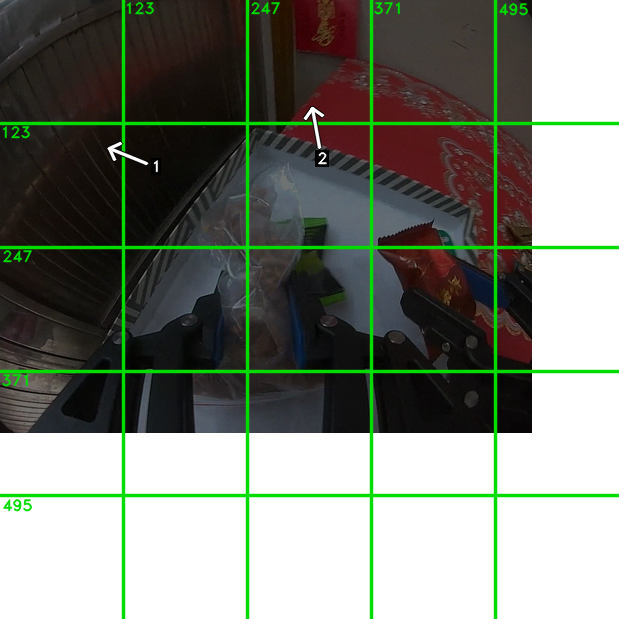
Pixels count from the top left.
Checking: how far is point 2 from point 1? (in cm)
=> 30.2
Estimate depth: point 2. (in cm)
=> 29.6
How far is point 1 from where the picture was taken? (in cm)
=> 26.5
